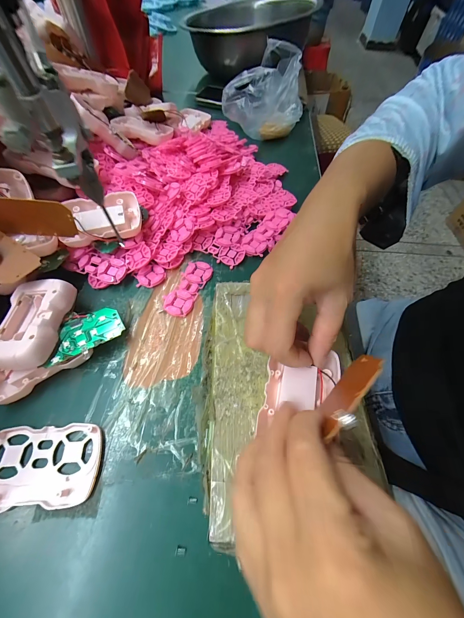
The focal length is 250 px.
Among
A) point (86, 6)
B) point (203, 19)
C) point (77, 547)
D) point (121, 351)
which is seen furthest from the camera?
point (203, 19)

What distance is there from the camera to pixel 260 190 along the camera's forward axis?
361 mm

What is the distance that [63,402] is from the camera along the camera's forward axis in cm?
22.1

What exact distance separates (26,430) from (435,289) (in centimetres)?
162.3

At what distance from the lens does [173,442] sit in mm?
204

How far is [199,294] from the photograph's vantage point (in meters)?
0.28

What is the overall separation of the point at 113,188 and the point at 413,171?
0.33m

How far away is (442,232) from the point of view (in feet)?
4.84

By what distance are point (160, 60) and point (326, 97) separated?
1235 mm

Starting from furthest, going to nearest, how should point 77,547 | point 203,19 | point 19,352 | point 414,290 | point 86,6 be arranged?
point 414,290, point 203,19, point 86,6, point 19,352, point 77,547

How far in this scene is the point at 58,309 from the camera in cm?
23.2

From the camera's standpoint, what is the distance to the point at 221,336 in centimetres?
22.9

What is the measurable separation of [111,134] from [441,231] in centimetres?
181.7

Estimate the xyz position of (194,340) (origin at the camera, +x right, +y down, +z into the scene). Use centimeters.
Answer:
(-3.7, 3.1, 25.2)

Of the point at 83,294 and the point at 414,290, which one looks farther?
the point at 414,290

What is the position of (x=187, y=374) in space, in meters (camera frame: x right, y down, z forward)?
(-0.042, 0.061, 0.234)

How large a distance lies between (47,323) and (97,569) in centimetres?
18.3

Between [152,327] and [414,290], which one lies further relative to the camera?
[414,290]

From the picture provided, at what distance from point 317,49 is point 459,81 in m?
1.90

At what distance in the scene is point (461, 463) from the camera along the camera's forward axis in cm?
26.7

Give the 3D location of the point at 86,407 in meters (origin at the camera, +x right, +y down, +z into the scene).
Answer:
(-0.126, 0.085, 0.219)

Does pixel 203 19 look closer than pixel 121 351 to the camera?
No

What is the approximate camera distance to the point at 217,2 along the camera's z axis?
2.588ft
